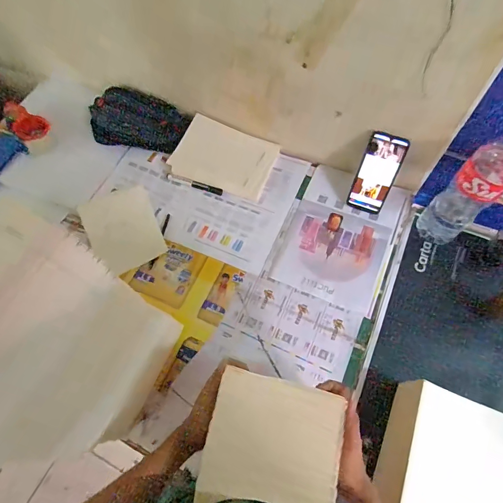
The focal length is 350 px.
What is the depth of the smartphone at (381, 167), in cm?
75.9
